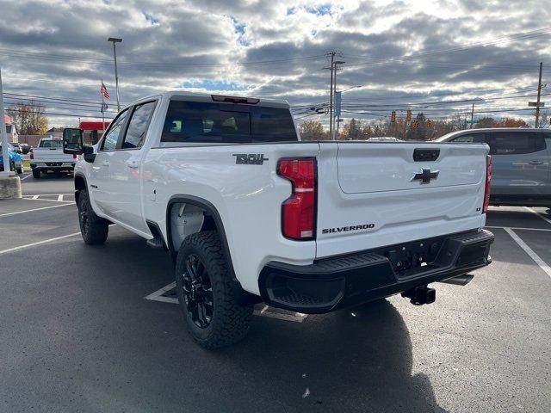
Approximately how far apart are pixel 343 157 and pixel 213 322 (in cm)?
150

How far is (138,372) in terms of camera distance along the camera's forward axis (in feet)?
9.87

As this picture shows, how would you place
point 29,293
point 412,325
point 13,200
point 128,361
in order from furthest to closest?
point 13,200 → point 29,293 → point 412,325 → point 128,361

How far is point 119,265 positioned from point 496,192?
716cm

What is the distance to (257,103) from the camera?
194 inches

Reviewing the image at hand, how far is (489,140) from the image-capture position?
345 inches

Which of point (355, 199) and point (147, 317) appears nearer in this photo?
point (355, 199)

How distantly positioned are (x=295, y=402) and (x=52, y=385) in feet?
5.20

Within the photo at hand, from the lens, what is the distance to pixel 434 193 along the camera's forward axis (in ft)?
10.1

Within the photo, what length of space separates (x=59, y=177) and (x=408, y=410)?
2059 cm

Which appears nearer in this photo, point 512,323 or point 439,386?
point 439,386

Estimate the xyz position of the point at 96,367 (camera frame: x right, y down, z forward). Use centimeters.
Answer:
(-125, 113, 307)

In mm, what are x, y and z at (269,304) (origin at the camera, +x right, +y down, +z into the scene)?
(-39, 587, 2631)

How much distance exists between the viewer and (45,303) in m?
4.29

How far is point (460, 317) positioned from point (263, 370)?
1.98 m

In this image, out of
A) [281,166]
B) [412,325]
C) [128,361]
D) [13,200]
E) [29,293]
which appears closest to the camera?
[281,166]

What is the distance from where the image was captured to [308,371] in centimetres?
306

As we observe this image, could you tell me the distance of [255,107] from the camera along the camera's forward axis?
491 centimetres

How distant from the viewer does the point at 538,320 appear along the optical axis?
3.90m

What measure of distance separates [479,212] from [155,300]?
3.09m

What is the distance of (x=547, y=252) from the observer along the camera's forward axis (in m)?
6.31

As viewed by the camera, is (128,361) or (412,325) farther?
(412,325)

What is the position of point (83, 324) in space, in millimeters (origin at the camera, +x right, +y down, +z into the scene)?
(-1654, 1022, 3779)
